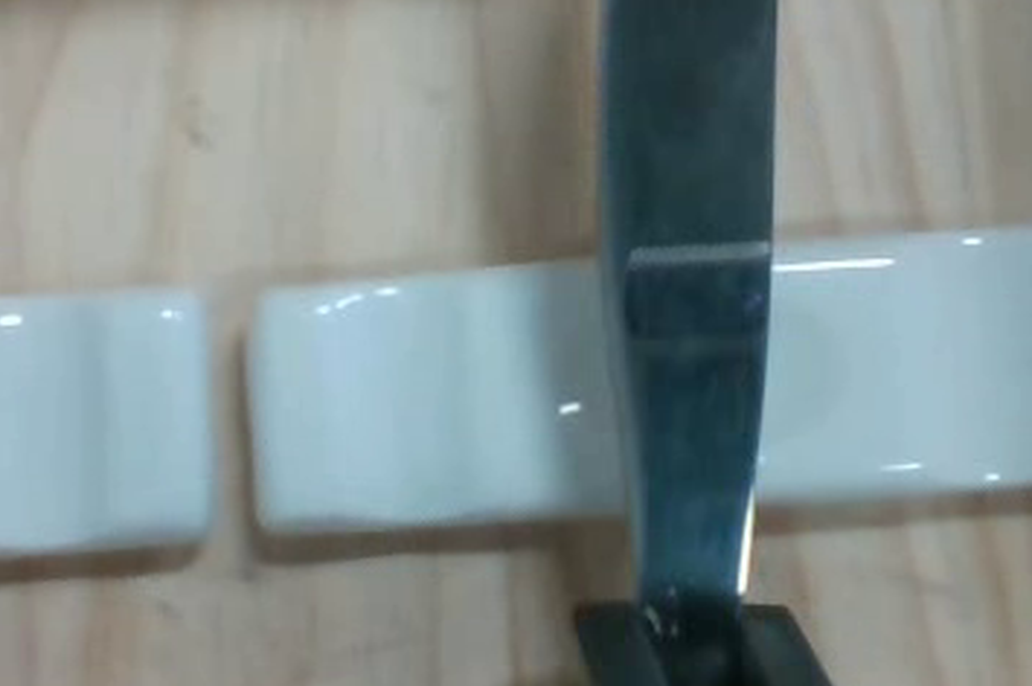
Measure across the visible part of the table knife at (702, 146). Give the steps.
Physical size ≈ 1.7 cm
Edges: (604, 144), (772, 148)
Apparent size = √((772 - 604)² + (148 - 144)²) = 168 px
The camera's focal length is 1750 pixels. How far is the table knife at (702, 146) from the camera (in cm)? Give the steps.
Distance = focal length × physical size / apparent size = 1750 × 1.7 / 168 = 17.7 cm
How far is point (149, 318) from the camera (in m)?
0.23
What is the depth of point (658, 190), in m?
0.18
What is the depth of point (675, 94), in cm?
17.5
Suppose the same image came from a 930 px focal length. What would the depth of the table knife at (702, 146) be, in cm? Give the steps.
Distance = focal length × physical size / apparent size = 930 × 1.7 / 168 = 9.4 cm
